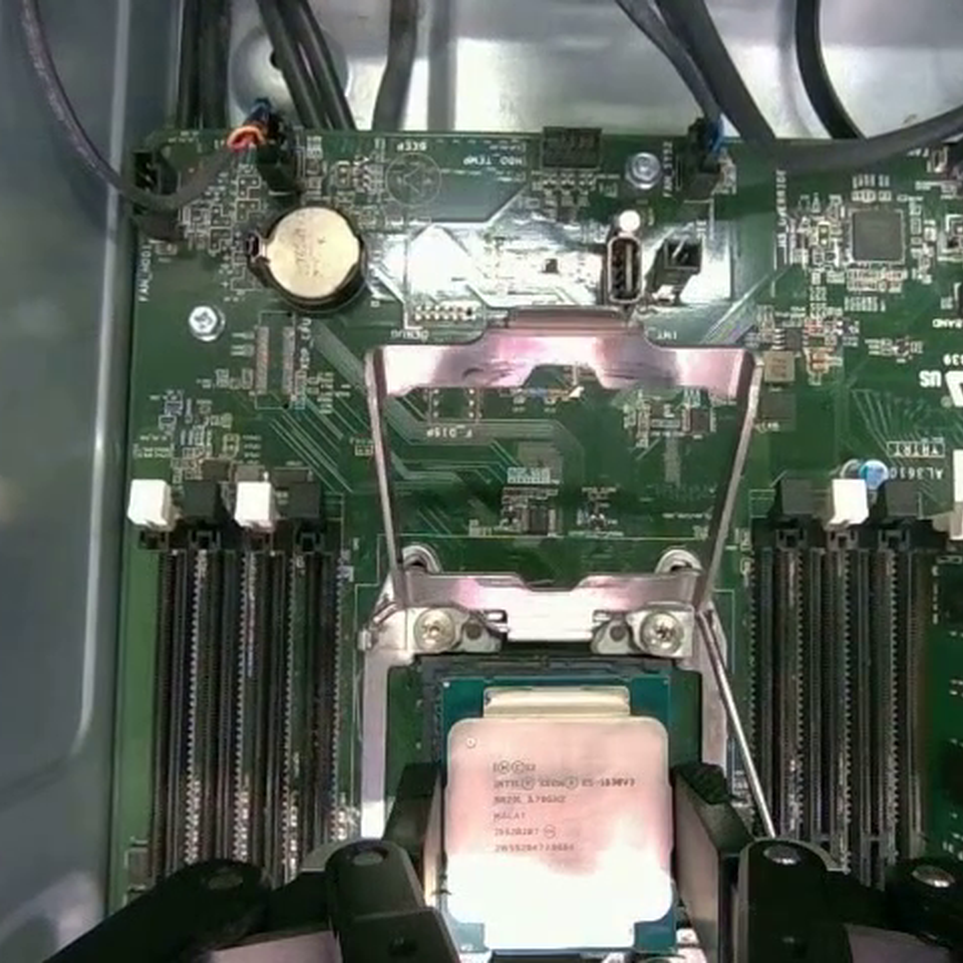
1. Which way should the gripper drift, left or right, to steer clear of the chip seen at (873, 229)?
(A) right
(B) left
(B) left
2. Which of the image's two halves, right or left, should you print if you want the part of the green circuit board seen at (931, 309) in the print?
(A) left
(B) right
(B) right
